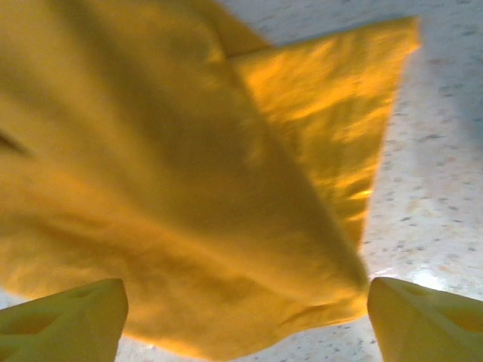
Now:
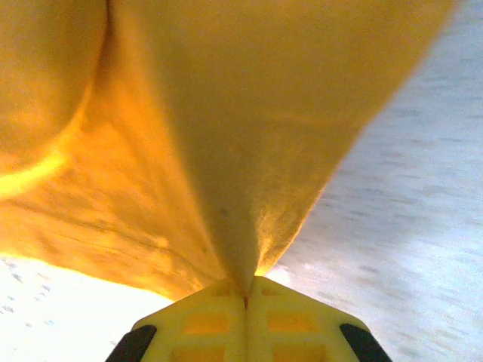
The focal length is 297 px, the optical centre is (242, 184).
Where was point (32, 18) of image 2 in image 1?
out of view
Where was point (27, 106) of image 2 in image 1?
out of view
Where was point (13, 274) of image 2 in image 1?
out of view
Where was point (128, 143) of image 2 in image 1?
out of view
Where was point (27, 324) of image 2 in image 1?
out of view
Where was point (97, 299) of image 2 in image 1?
out of view
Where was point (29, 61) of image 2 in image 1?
out of view
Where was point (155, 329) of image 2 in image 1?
on the gripper
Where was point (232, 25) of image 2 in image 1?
out of view
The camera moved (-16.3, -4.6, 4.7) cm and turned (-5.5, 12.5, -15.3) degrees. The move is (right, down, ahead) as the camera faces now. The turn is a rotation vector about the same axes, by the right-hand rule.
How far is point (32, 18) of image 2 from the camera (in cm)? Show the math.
In image 1: out of view, so can't triangulate
Depth: about 8.2 cm
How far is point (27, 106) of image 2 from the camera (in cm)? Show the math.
In image 1: out of view, so can't triangulate
Depth: about 8.5 cm
